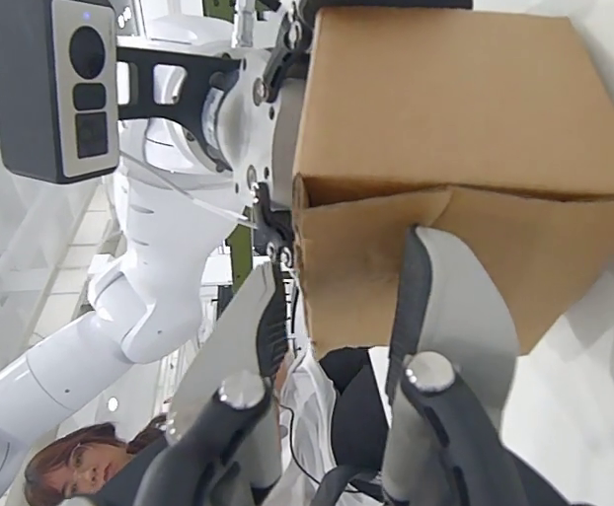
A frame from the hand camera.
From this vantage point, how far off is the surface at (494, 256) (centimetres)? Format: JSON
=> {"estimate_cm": 12}
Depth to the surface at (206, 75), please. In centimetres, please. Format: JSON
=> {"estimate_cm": 24}
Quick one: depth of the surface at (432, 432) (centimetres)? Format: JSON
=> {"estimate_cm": 8}
